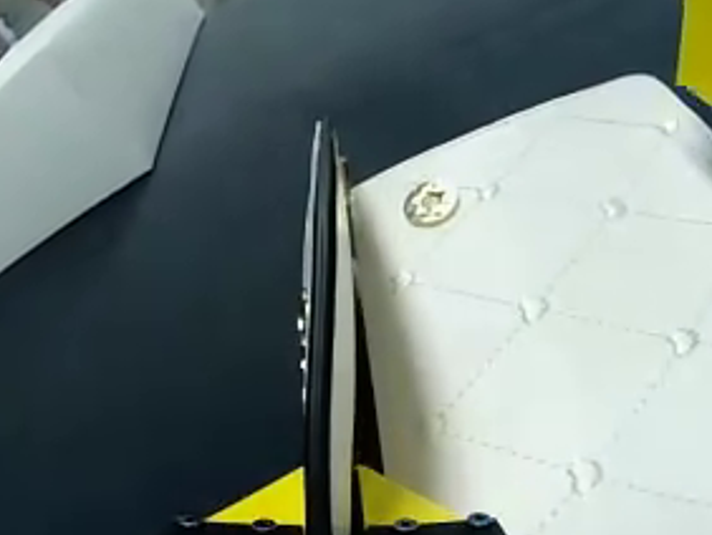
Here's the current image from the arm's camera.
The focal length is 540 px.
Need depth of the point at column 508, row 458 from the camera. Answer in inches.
I'd say 6.5 in.

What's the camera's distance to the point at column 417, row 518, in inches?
Its depth is about 3.6 in.

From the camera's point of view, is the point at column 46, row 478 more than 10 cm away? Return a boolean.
true

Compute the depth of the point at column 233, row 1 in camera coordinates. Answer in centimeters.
Around 67.5 cm.

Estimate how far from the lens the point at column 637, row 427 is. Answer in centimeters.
It's 15.4 cm away.

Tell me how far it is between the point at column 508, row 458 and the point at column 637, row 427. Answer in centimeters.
Roughly 4.5 cm in a straight line.

